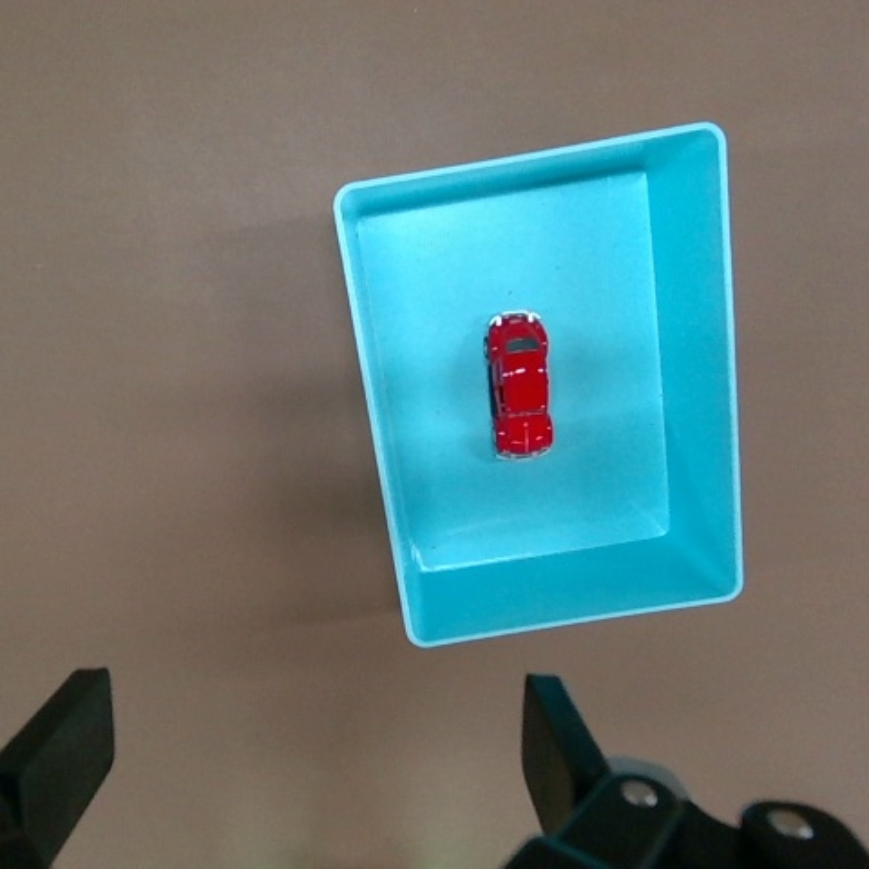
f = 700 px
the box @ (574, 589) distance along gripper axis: 358 mm
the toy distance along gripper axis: 361 mm
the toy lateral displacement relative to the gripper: 124 mm right
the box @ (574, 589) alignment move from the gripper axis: 170 mm right, then 98 mm down
